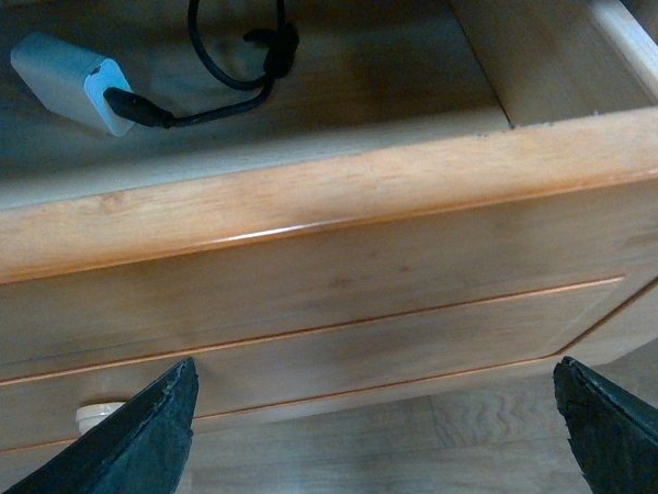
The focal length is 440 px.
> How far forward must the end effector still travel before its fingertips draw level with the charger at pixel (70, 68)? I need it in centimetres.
About 14.9 centimetres.
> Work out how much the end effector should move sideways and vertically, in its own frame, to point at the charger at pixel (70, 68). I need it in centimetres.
13.2 centimetres to the left / 4.9 centimetres up.
